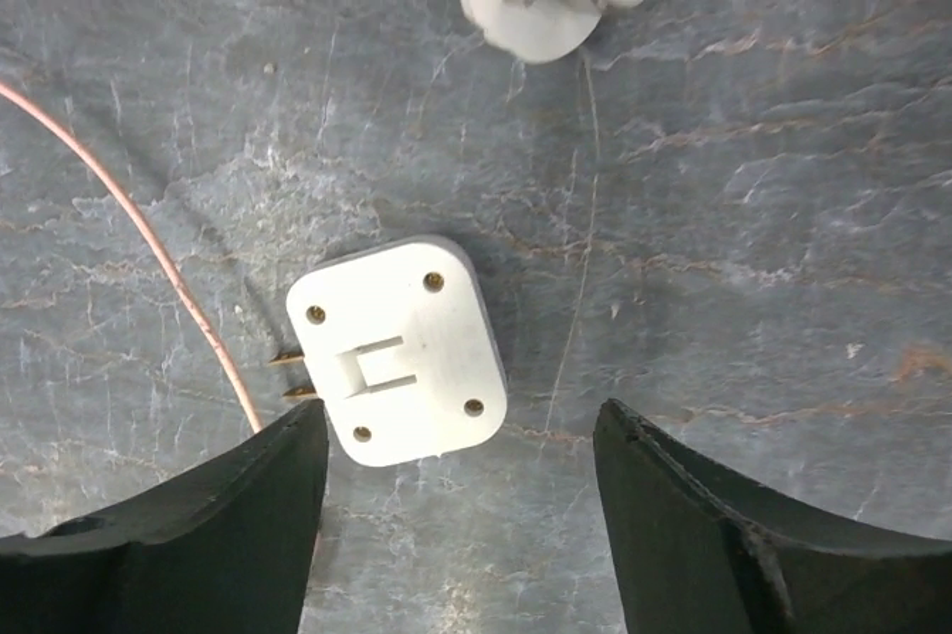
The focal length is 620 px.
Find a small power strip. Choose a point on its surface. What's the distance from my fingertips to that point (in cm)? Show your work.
Where the fingertips would meet: pixel (461, 411), depth ≈ 15.0 cm
Small power strip: pixel (385, 308), depth ≈ 17.5 cm
Ahead = object depth - fingertip depth = 17.5 - 15.0 = 2.5 cm
Right of the fingertips ≈ -2.2 cm
Down from the fingertips ≈ -2.6 cm
Distance = √(ahead² + right² + down²) = √(2.5² + (-2.2)² + (-2.6)²) = 4.2 cm
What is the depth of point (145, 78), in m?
0.175
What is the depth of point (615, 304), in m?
0.185
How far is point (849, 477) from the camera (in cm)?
19.8
